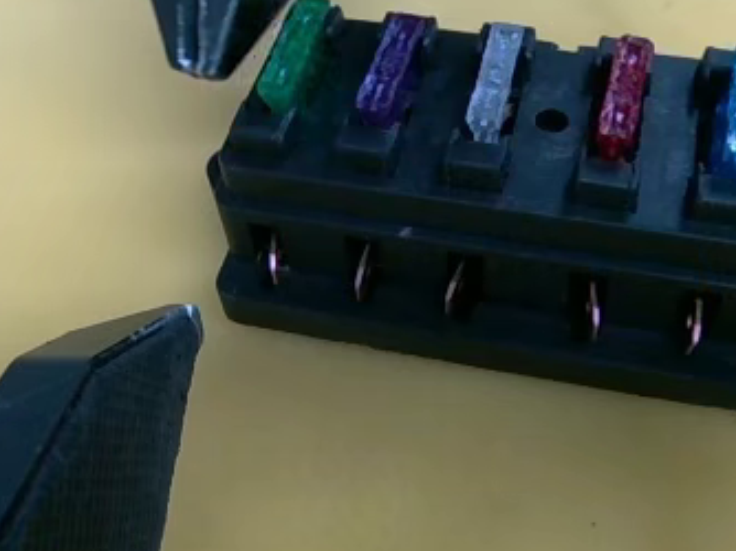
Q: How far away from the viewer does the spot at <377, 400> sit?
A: ~12.6 centimetres
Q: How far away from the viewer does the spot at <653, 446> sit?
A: ~11.8 centimetres
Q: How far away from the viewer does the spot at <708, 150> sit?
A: ~11.1 centimetres
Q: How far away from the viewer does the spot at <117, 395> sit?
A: ~7.9 centimetres
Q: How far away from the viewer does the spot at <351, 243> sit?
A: ~12.3 centimetres
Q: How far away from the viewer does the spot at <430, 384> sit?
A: ~12.7 centimetres
